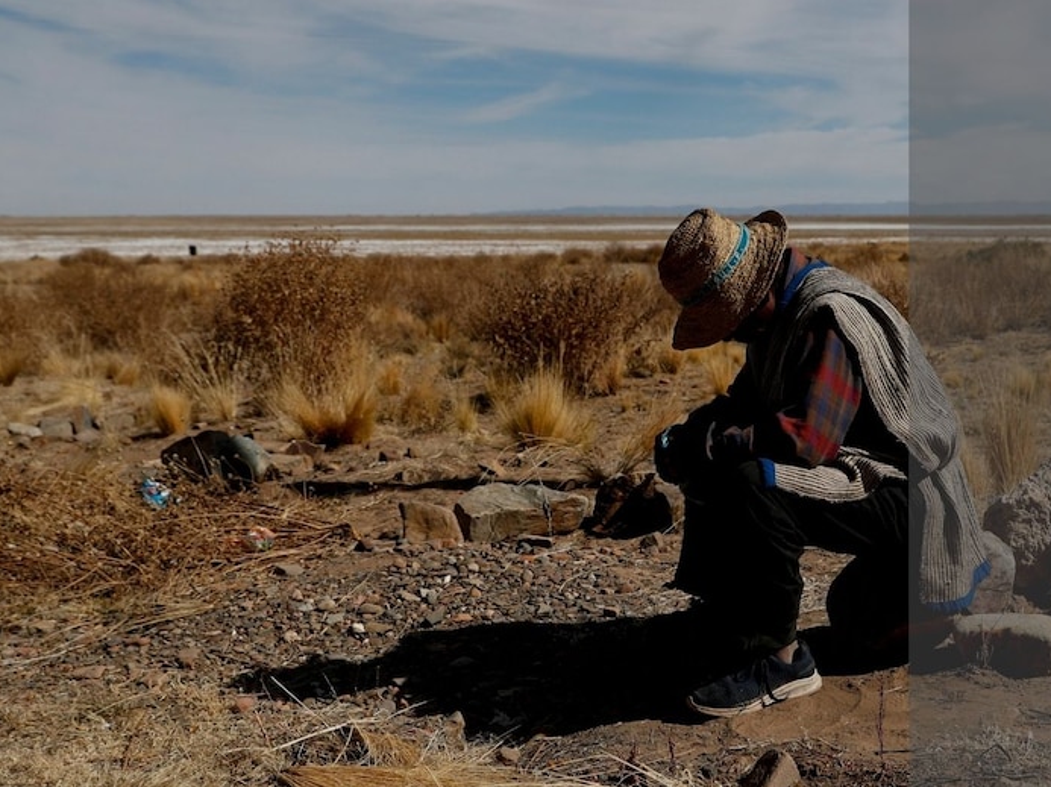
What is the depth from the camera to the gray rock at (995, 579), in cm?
430.9
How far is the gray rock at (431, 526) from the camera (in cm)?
571.5
